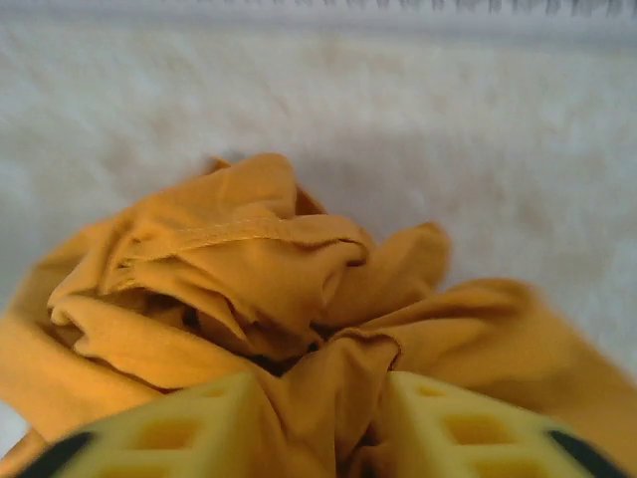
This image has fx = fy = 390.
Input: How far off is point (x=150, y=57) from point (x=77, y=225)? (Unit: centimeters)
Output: The distance is about 22.6cm.
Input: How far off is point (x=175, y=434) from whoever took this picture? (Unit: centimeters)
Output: Close to 7.2cm.
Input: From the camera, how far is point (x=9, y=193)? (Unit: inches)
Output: I'd estimate 15.7in.
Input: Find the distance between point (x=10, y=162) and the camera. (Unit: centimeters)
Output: Its depth is about 41.5cm.
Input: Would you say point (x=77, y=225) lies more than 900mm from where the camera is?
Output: nope
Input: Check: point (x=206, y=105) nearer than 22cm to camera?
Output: nope
